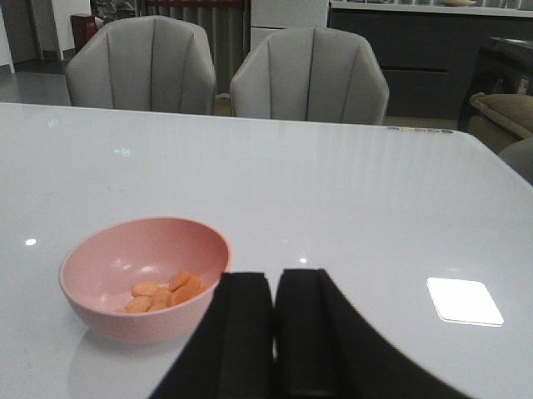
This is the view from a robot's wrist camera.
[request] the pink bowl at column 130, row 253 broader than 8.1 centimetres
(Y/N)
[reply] Y.
